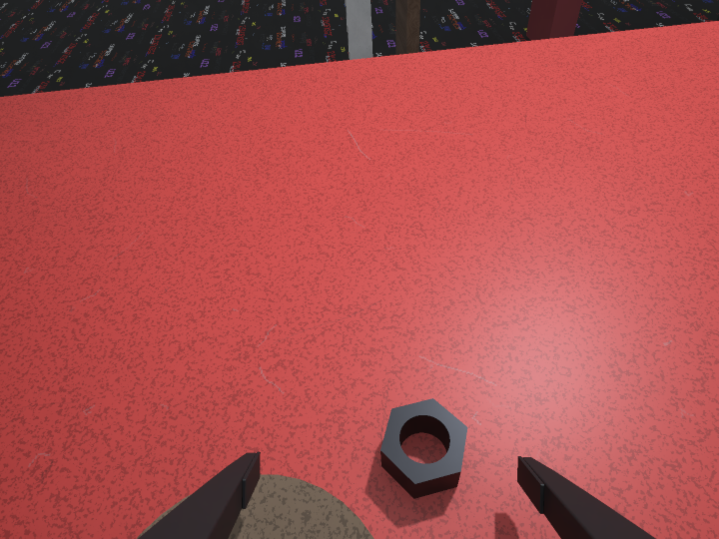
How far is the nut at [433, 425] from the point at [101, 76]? Close to 2.294 m.
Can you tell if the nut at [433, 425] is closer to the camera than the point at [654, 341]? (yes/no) yes
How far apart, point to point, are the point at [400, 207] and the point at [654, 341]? ~0.131 m
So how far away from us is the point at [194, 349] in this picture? Close to 0.203 m.
